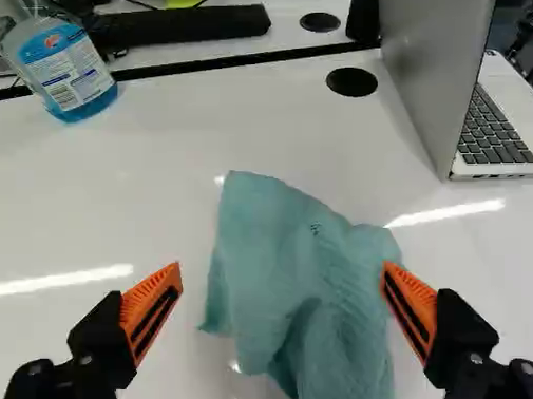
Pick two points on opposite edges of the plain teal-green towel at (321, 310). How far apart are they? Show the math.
True span ≈ 16.2 cm
Edge pixels: (207, 291), (388, 321)
Apparent span = √((388 - 207)² + (321 - 291)²) = 183 px
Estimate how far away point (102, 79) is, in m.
0.391
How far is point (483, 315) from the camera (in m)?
0.243
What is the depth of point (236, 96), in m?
0.426
